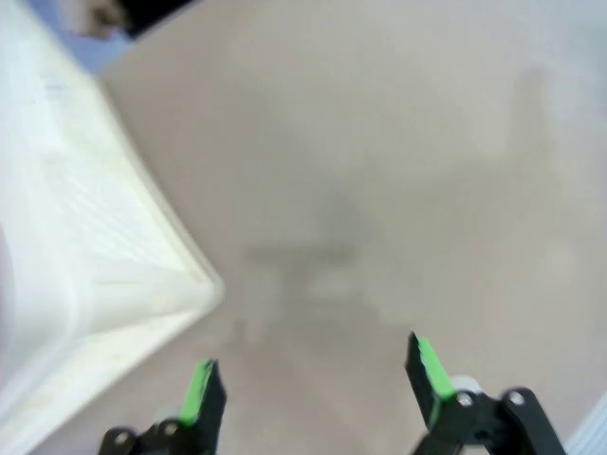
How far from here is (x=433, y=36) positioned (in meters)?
0.29

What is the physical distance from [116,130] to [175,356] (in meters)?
0.19

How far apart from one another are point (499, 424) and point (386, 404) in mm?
182

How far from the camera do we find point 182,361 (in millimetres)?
237

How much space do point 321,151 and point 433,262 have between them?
0.12 meters

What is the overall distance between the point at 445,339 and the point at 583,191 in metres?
0.24

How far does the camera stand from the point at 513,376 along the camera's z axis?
249 millimetres

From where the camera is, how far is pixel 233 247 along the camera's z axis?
0.25 meters

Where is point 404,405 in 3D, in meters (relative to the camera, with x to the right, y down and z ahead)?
(0.087, 0.137, 0.244)

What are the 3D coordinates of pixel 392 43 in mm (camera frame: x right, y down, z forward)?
(91, -183, 284)

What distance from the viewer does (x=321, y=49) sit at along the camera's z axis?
27.8 centimetres

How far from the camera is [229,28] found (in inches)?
10.90

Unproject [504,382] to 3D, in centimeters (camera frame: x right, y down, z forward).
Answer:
(18.5, 13.2, 24.8)

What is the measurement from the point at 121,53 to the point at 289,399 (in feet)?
1.11

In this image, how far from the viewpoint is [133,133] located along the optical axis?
0.25 meters

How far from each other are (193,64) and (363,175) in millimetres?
178

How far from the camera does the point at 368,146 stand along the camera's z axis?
267 mm

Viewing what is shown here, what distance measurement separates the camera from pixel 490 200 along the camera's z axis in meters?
0.27
